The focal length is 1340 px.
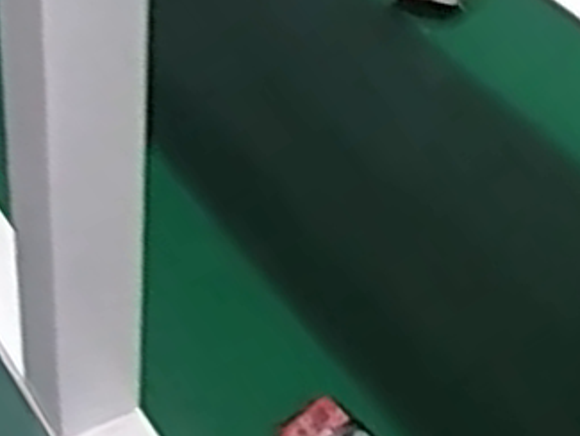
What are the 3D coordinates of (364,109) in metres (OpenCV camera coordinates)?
(0.052, -0.075, 0.934)

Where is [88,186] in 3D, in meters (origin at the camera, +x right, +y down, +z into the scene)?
(-0.076, -0.012, 0.503)

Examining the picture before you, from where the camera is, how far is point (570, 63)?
2.955 ft

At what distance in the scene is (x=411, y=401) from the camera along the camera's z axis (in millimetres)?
1037

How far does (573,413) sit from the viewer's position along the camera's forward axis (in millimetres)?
1010

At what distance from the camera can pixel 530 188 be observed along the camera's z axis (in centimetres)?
96.1

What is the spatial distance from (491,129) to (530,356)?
0.596 feet

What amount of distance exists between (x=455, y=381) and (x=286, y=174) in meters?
0.208

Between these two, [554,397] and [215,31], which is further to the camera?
[554,397]

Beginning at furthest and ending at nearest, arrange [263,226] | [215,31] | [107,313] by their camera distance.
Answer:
1. [263,226]
2. [215,31]
3. [107,313]

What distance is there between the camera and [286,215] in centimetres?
99.2

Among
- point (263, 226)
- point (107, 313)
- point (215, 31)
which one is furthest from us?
point (263, 226)

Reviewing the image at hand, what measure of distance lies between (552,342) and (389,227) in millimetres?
146

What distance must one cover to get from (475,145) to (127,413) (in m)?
0.433

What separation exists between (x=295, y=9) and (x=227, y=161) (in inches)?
5.60

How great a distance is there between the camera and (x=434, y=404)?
1033 millimetres

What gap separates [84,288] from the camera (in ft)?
1.761

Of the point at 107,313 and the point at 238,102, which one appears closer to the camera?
the point at 107,313

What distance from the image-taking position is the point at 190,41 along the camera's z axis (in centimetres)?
89.6

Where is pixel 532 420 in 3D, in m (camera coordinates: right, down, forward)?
(0.181, 0.151, 1.019)

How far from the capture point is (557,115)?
0.927 metres

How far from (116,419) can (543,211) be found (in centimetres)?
46.9

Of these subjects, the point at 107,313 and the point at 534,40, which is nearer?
the point at 107,313
